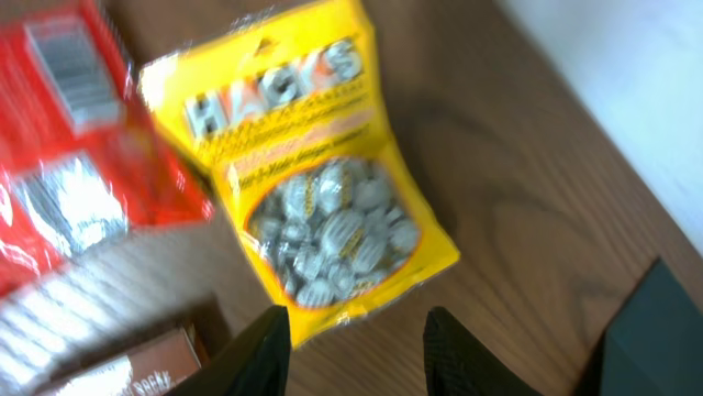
Which way should the gripper drift, right or left, to bump into the red snack bag near (x=96, y=182)? Answer in JSON. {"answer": "left"}
If the photo were rotated a quarter turn clockwise, would the red snack bag near (x=96, y=182) end up nearer the top or bottom? Answer in JSON. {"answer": "top"}
